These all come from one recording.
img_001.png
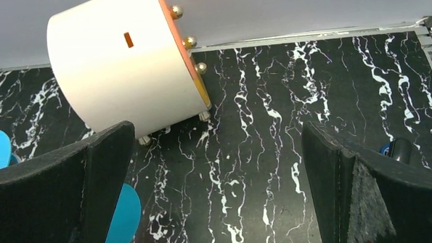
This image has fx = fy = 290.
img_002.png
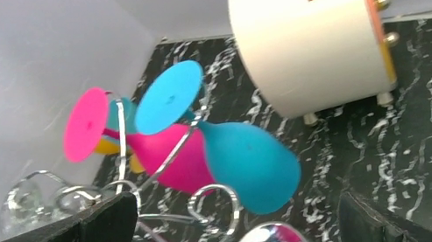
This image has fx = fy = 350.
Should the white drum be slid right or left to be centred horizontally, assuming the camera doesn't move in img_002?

left

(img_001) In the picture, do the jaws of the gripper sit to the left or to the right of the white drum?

right

